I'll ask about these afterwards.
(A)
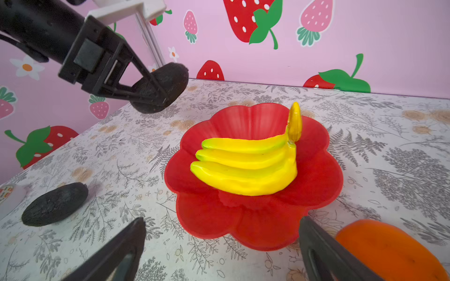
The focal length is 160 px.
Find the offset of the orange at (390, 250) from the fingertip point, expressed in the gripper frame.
131 mm to the right, 41 mm down, 8 mm forward

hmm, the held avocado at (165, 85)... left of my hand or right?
left

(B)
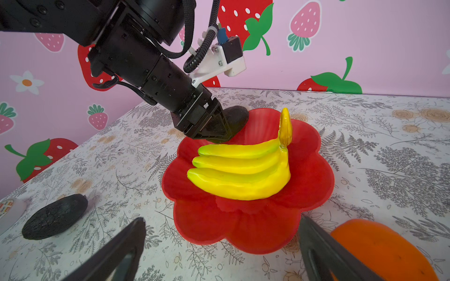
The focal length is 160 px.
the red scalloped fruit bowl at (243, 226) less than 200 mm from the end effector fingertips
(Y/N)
Y

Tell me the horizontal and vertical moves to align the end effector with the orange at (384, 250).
129 mm to the right, 43 mm down

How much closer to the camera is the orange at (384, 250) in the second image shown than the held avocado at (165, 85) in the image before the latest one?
87 mm

